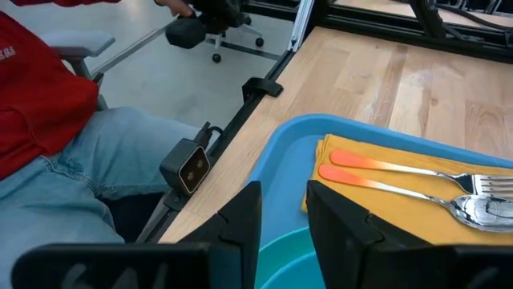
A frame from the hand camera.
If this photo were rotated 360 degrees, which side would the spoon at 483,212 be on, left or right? right
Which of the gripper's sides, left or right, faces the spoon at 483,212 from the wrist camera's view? right
